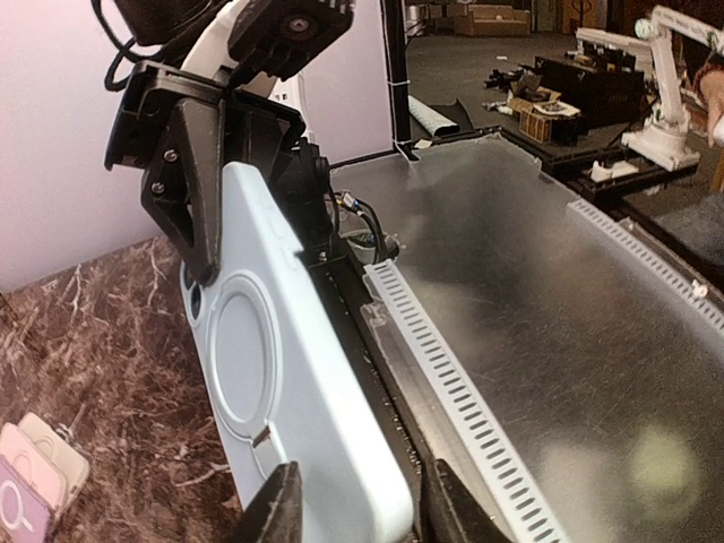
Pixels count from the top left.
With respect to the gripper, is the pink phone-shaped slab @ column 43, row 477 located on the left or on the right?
left
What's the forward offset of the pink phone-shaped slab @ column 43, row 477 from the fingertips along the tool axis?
about 100 mm
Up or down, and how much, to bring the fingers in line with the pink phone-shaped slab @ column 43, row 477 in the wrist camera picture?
down: 218 mm
